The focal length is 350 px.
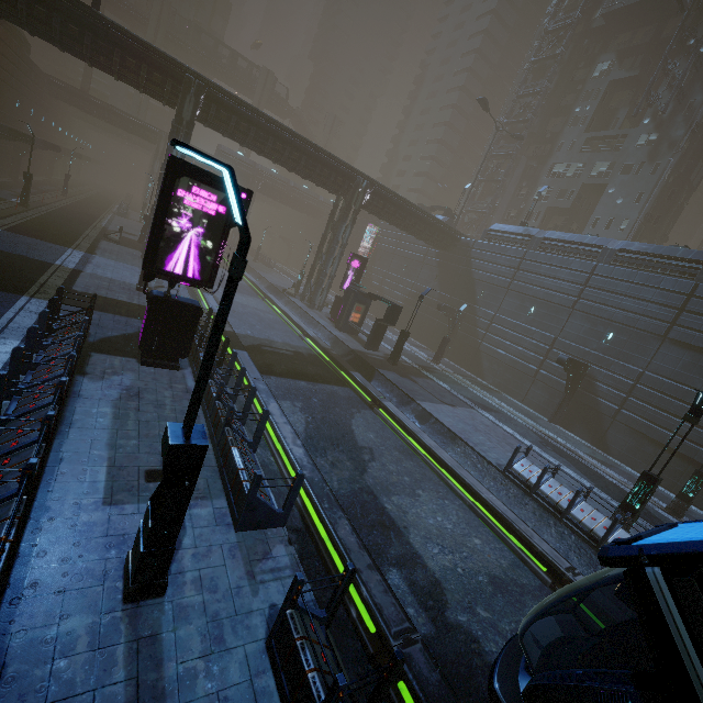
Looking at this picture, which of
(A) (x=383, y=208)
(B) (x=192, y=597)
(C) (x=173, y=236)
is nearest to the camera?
(B) (x=192, y=597)

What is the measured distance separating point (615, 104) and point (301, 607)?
59515 mm

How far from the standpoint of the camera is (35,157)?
44.5 metres

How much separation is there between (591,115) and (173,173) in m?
53.2

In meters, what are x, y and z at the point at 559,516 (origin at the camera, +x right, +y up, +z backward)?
(7.12, -5.65, -12.02)

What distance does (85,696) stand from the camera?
3.76 meters

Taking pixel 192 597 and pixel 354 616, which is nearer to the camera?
pixel 192 597

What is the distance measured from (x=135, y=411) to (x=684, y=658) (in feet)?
32.4

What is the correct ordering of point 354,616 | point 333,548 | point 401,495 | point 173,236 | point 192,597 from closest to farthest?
point 192,597 < point 354,616 < point 333,548 < point 173,236 < point 401,495

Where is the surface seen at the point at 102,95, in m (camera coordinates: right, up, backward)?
(-45.79, 47.20, -64.69)

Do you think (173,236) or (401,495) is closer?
(173,236)

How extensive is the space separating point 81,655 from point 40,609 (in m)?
0.82

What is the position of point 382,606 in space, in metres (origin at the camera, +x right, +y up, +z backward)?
(0.59, -4.79, -6.59)

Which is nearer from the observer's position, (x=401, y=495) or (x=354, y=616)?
(x=354, y=616)

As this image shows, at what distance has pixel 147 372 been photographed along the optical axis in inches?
416

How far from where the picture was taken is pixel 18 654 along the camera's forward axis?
3.87m

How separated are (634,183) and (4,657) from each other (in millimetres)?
52512

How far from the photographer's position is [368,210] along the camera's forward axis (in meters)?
32.1

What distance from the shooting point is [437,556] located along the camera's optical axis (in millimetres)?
9562

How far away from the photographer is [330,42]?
251 feet

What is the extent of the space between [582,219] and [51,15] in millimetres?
52335

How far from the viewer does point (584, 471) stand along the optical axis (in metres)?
18.0

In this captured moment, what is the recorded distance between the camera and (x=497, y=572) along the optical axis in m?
9.86
